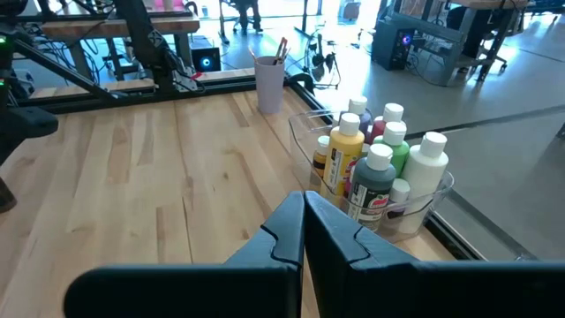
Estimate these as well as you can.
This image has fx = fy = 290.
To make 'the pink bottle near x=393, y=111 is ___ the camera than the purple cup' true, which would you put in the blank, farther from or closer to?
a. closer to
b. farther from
a
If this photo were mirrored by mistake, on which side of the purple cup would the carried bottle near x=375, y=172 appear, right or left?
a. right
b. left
b
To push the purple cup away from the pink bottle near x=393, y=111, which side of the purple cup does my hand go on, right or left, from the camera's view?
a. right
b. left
a
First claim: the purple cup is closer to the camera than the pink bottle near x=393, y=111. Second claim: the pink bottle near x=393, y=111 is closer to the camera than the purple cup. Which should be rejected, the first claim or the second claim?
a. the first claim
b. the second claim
a
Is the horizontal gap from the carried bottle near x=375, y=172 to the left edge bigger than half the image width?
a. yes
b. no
a
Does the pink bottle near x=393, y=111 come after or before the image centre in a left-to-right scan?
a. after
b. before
a
